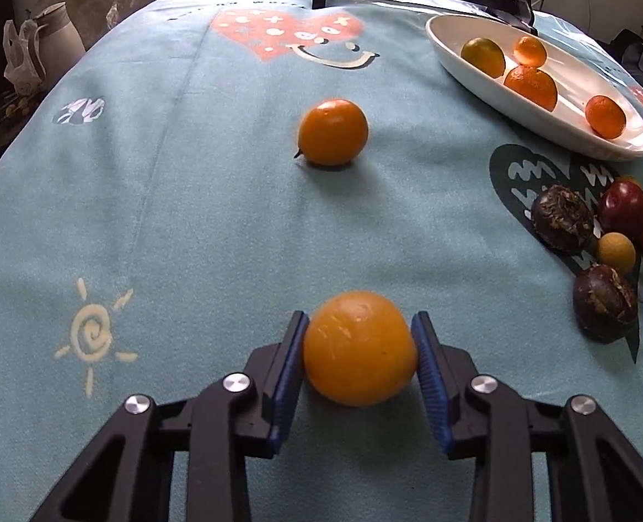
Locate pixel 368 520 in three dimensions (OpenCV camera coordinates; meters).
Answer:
(0.013, 0.090, 0.091)

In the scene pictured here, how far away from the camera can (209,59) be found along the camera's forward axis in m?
0.224

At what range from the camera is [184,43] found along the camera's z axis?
238 millimetres

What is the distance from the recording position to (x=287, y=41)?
0.254 metres

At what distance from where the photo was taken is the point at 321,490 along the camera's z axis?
0.097 meters

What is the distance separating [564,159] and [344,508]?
256 mm

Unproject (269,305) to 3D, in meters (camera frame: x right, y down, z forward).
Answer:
(-0.021, 0.018, 0.134)

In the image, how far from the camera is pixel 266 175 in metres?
0.169

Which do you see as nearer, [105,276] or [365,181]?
[105,276]

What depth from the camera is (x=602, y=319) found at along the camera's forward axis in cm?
11.6

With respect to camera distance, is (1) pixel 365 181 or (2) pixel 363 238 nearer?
(2) pixel 363 238

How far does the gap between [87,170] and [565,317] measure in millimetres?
273

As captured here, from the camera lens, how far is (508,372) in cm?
12.1

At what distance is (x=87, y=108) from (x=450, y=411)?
0.904ft

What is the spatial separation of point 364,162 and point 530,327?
0.123 m

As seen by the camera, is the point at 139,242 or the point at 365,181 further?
the point at 365,181

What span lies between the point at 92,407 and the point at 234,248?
9.4 cm

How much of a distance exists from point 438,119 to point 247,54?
16.1 centimetres

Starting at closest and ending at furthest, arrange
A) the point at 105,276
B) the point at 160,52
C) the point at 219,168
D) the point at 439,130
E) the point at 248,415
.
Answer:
the point at 248,415 < the point at 105,276 < the point at 219,168 < the point at 439,130 < the point at 160,52

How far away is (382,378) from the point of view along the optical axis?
96 millimetres

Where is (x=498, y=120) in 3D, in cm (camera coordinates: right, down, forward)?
(13.0, -10.4, 21.2)

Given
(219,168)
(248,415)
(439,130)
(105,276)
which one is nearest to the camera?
(248,415)

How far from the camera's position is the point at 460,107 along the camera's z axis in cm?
21.9
